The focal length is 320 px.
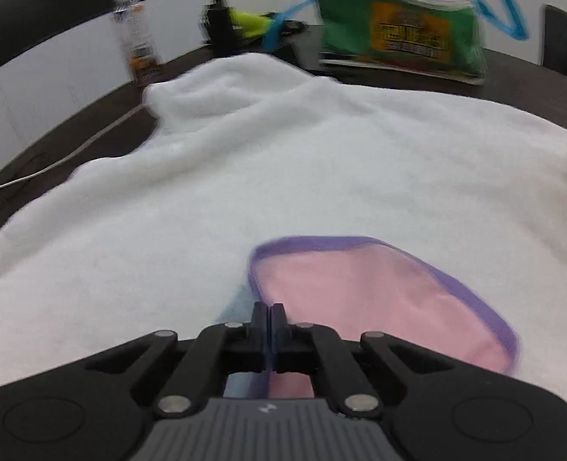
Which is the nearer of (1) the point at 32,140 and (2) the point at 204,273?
(2) the point at 204,273

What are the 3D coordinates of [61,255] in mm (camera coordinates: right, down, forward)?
(-187, 21, 224)

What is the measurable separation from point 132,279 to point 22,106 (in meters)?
1.737

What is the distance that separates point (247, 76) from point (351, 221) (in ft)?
0.729

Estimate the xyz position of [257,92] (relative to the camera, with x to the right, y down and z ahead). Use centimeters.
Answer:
(-2.7, -14.8, 32.3)

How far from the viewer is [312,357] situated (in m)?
0.087

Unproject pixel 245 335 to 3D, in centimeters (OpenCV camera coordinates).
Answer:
(-1.2, 3.3, 9.7)

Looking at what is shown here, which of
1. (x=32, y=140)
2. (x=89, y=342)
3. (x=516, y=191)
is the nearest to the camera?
(x=89, y=342)

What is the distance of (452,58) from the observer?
0.378 meters

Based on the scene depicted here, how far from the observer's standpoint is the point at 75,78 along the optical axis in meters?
1.387

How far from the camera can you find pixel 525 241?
0.596ft

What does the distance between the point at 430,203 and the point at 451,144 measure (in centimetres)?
9.5

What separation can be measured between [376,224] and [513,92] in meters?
0.394

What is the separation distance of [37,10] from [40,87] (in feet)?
1.502

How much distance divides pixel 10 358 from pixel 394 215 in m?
0.300

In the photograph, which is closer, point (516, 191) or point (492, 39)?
point (516, 191)

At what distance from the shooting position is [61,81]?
132.3cm

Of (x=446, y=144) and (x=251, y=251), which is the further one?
(x=446, y=144)

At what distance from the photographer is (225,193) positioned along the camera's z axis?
0.253 metres

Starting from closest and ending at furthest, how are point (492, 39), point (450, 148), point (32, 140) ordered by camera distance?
point (450, 148) → point (32, 140) → point (492, 39)

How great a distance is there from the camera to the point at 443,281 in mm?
170

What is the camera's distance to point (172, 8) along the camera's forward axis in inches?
67.81

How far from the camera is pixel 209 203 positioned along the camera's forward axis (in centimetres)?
24.7
